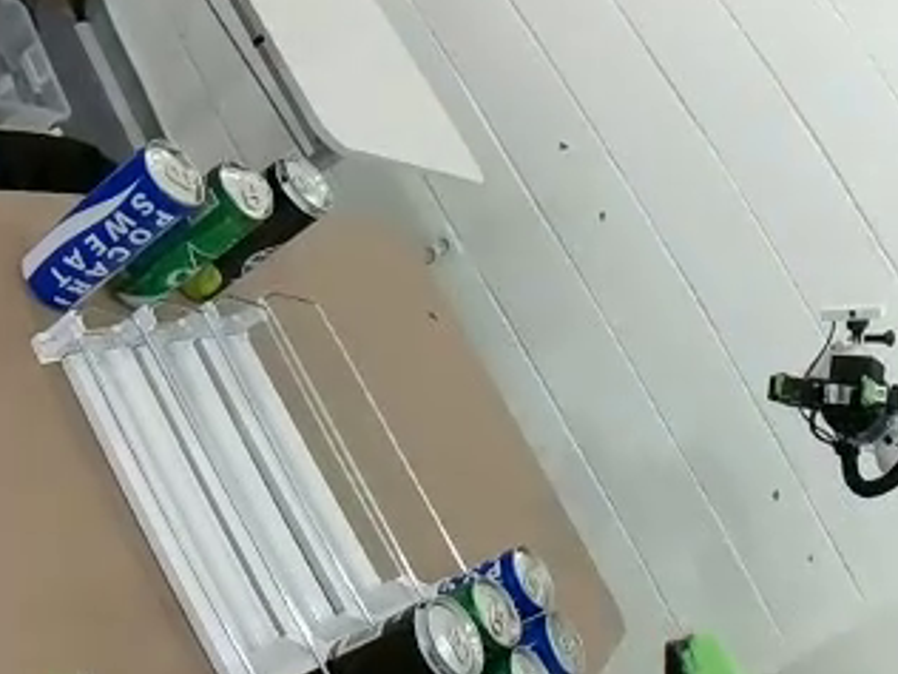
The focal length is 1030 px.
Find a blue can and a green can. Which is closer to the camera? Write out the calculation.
Blue can: at (154, 191), depth ≈ 61.6 cm
Green can: at (237, 206), depth ≈ 69.0 cm
Comparison: 61.6 < 69.0
Answer: blue can
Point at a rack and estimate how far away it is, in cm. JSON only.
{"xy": [237, 470], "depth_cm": 73.7}
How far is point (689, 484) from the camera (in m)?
2.08
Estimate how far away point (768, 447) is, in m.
2.01
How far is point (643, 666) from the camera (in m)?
2.13
